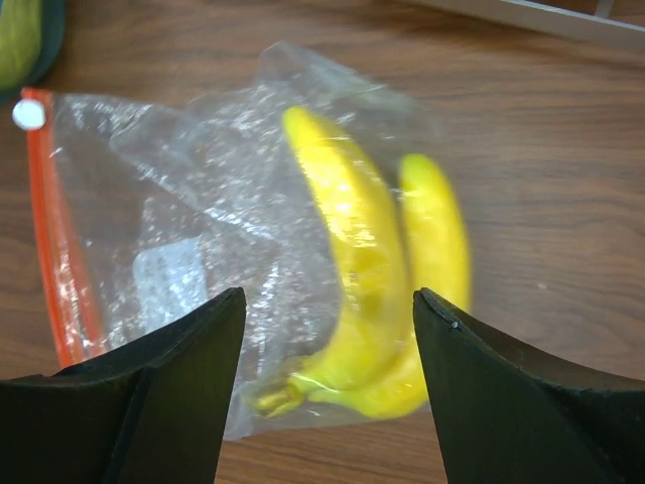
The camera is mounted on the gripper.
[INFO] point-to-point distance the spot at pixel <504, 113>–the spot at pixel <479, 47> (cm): 4
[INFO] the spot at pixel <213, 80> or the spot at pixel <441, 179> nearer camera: spot at pixel <441, 179>
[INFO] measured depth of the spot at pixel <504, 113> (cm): 24
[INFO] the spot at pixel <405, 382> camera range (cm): 22
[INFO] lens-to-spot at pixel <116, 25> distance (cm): 28
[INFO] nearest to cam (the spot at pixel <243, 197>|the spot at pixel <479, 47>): spot at pixel <479, 47>
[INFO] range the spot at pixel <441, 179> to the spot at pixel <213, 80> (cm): 17
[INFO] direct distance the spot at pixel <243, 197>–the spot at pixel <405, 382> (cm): 16
